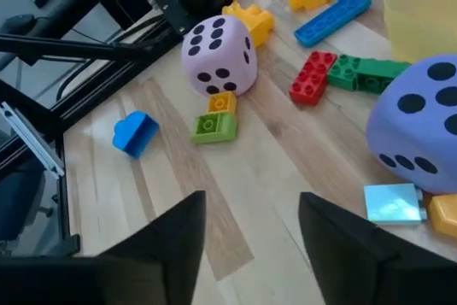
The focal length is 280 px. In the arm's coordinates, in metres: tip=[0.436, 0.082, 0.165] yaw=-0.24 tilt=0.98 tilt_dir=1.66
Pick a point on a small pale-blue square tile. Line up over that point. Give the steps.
Small pale-blue square tile: at (394, 203)
Where the gripper would land: (326, 269)
Gap right in the picture: about 0.065 m
Gap up in the picture: about 0.046 m
Picture right, in the arm's axes = (cos(yaw), sin(yaw)) = (cos(-0.24), sin(-0.24)) = (0.971, -0.238)
Picture up, in the arm's axes = (-sin(yaw), cos(yaw)) = (0.238, 0.971)
Move = gap right * picture right + gap up * picture up = 0.065 * (0.971, -0.238) + 0.046 * (0.238, 0.971) = (0.074, 0.029) m
Target = tip + move = (0.436, 0.082) + (0.074, 0.029) = (0.510, 0.111) m
Length of the move = sqrt(0.074^2 + 0.029^2) = 0.079 m
Lined up before moving (within 0.02 m)? 0.079 >= 0.02, so no
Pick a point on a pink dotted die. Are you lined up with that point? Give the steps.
Pink dotted die: at (217, 55)
Where the gripper would land: (326, 269)
Gap right in the picture: about -0.070 m
Gap up in the picture: about 0.227 m
Picture right, in the arm's axes = (cos(yaw), sin(yaw)) = (cos(-0.24), sin(-0.24)) = (0.971, -0.238)
Picture up, in the arm's axes = (-sin(yaw), cos(yaw)) = (0.238, 0.971)
Move = gap right * picture right + gap up * picture up = -0.070 * (0.971, -0.238) + 0.227 * (0.238, 0.971) = (-0.014, 0.237) m
Target = tip + move = (0.436, 0.082) + (-0.014, 0.237) = (0.422, 0.319) m
Length of the move = sqrt((-0.014)^2 + 0.237^2) = 0.237 m
Lined up (within 0.02 m)? 0.237 >= 0.02, so no
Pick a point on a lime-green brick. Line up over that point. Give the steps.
Lime-green brick: at (216, 127)
Where the gripper would land: (326, 269)
Gap right in the picture: about -0.099 m
Gap up in the picture: about 0.168 m
Picture right, in the arm's axes = (cos(yaw), sin(yaw)) = (cos(-0.24), sin(-0.24)) = (0.971, -0.238)
Picture up, in the arm's axes = (-sin(yaw), cos(yaw)) = (0.238, 0.971)
Move = gap right * picture right + gap up * picture up = -0.099 * (0.971, -0.238) + 0.168 * (0.238, 0.971) = (-0.056, 0.187) m
Target = tip + move = (0.436, 0.082) + (-0.056, 0.187) = (0.380, 0.269) m
Length of the move = sqrt((-0.056)^2 + 0.187^2) = 0.195 m
Lined up before moving (within 0.02 m)? 0.195 >= 0.02, so no
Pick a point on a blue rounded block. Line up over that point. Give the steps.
Blue rounded block: at (134, 134)
Where the gripper would land: (326, 269)
Gap right in the picture: about -0.228 m
Gap up in the picture: about 0.191 m
Picture right, in the arm's axes = (cos(yaw), sin(yaw)) = (cos(-0.24), sin(-0.24)) = (0.971, -0.238)
Picture up, in the arm's axes = (-sin(yaw), cos(yaw)) = (0.238, 0.971)
Move = gap right * picture right + gap up * picture up = -0.228 * (0.971, -0.238) + 0.191 * (0.238, 0.971) = (-0.176, 0.240) m
Target = tip + move = (0.436, 0.082) + (-0.176, 0.240) = (0.260, 0.322) m
Length of the move = sqrt((-0.176)^2 + 0.240^2) = 0.298 m
Lined up before moving (within 0.02 m)? 0.298 >= 0.02, so no
